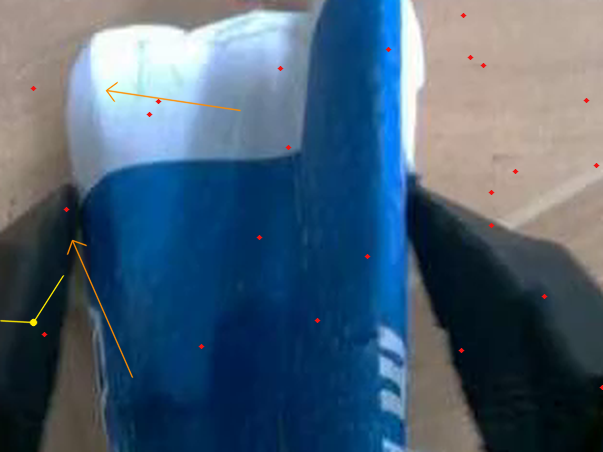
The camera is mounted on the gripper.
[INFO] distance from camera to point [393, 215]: 11.1 cm.
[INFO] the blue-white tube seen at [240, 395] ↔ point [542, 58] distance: 9.8 cm.
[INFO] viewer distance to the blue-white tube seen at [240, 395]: 12.5 cm.
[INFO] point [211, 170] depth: 13.4 cm.
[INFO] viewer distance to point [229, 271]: 13.0 cm.
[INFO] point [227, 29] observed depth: 14.0 cm.
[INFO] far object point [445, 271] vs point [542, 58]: Point [542, 58].
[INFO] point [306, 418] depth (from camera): 11.6 cm.
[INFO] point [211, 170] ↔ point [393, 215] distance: 4.2 cm.
